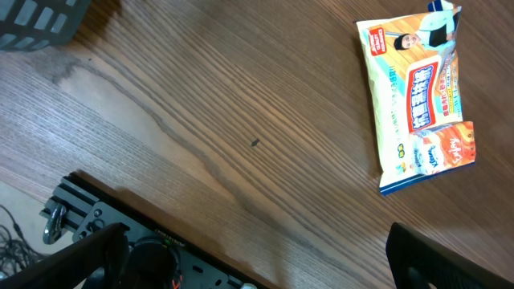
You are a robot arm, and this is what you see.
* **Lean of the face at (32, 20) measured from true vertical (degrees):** 5
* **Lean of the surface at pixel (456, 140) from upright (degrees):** 80
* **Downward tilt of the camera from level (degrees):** 78
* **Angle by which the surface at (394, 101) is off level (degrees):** 12
